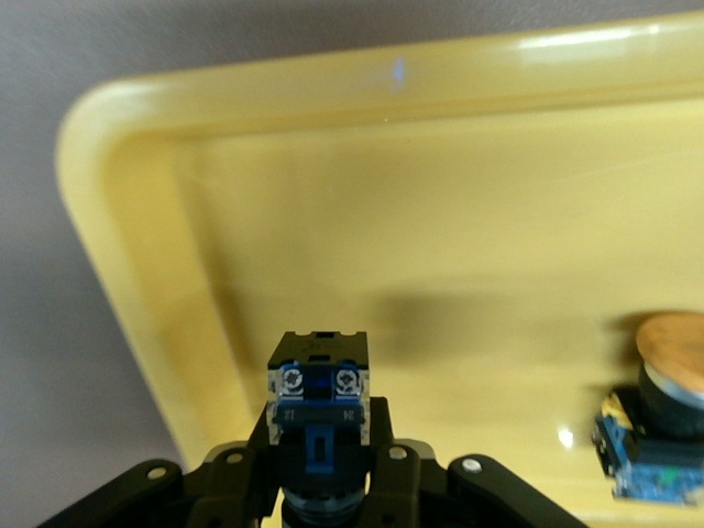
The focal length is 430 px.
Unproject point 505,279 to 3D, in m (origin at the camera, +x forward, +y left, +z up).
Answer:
(0.166, -0.059, -0.006)

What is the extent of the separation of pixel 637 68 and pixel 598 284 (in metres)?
0.081

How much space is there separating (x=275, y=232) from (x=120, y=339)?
104mm

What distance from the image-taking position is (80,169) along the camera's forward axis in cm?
13.2

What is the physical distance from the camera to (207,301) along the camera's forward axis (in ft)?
0.608

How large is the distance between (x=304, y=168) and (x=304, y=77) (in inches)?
1.64

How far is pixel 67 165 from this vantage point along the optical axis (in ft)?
0.431

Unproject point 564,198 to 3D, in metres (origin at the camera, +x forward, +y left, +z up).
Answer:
(0.147, -0.073, 0.023)

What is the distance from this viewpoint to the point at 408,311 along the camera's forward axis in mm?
179

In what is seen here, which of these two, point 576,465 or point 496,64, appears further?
point 576,465

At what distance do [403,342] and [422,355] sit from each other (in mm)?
11

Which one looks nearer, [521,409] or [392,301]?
[392,301]

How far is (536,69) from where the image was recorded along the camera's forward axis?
111 millimetres

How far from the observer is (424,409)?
20.6 centimetres

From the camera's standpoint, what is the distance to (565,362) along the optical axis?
183 mm

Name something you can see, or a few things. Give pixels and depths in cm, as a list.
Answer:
- black-blue button [318,413]: 11.8 cm

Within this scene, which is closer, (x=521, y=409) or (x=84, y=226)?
(x=84, y=226)

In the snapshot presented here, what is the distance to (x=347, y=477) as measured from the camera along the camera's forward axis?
0.393 ft
